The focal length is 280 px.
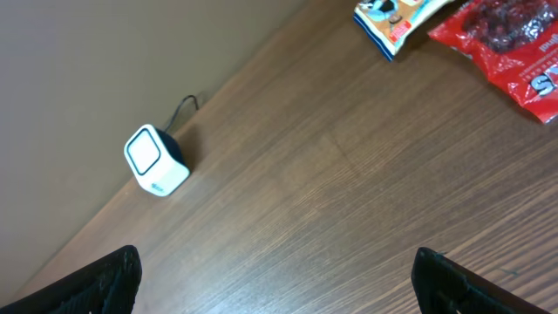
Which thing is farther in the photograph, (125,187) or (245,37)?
(125,187)

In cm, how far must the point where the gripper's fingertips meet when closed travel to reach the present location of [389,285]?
26.6

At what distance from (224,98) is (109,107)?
0.765 feet

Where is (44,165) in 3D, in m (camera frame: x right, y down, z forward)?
(-0.496, 0.019, 0.598)

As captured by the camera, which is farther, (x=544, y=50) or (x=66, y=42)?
(x=66, y=42)

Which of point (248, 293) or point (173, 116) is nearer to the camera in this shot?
point (248, 293)

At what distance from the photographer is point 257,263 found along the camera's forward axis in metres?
0.408

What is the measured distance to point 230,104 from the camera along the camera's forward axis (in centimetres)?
59.0

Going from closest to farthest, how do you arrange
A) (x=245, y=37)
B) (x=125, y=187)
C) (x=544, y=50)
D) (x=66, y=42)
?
(x=544, y=50), (x=66, y=42), (x=245, y=37), (x=125, y=187)

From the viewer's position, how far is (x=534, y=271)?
9.76 inches

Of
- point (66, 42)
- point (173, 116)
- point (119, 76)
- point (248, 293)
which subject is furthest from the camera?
point (173, 116)

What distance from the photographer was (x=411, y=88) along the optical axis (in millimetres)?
379

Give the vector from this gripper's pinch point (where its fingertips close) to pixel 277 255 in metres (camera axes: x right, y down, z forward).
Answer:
(0.002, 0.104, 0.300)

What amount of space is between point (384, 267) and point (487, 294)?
0.278m

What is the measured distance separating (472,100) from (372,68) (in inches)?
5.72

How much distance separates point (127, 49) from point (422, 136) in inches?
20.18

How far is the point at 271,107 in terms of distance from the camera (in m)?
0.515

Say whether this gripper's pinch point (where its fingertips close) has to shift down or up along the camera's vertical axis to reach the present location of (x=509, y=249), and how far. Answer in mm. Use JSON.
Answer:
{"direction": "down", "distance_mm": 52}

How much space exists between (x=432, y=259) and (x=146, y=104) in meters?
0.627

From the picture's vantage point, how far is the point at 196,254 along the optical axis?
0.482 metres

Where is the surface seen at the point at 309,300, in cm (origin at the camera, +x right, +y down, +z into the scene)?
(4.0, 17.8, 34.7)

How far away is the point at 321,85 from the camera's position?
469 mm

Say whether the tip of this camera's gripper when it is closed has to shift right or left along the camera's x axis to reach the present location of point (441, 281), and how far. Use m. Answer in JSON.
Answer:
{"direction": "right", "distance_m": 0.047}

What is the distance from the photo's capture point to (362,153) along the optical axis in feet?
1.257

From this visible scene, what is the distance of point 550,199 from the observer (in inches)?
10.23

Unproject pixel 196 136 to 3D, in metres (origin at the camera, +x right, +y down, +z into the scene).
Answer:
(-0.173, -0.043, 0.613)

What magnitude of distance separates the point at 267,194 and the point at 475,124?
289mm
